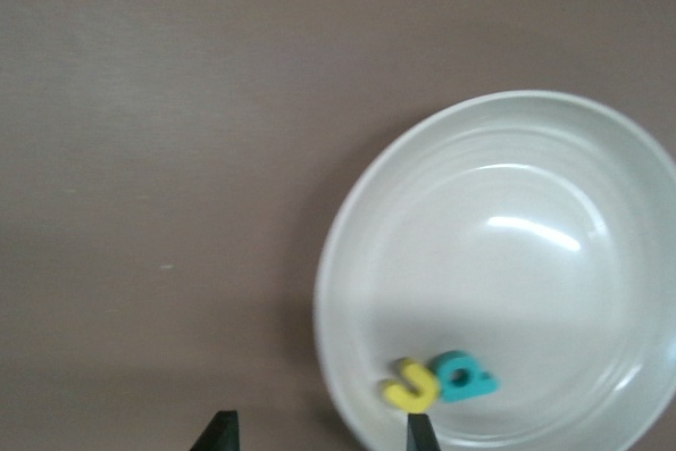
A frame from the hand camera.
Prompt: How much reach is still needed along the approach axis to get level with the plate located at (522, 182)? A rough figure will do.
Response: 3 inches

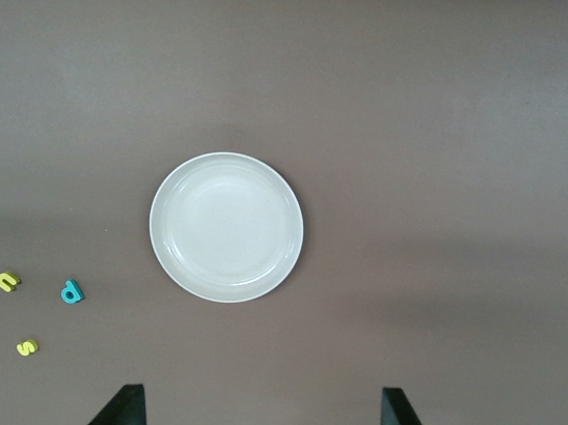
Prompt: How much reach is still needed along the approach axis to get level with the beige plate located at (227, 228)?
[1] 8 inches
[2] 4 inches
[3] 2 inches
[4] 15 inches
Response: [4] 15 inches

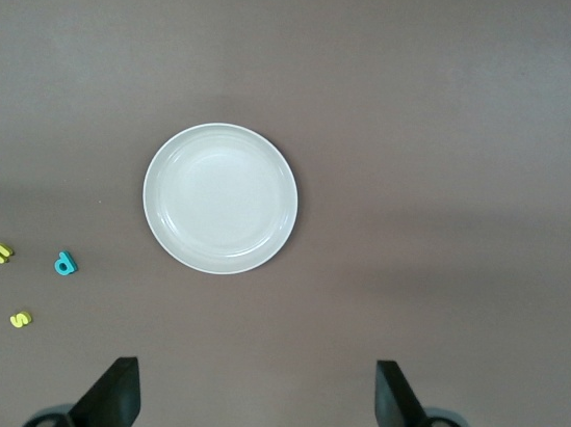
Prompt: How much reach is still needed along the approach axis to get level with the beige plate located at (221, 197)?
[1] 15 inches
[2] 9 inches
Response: [1] 15 inches

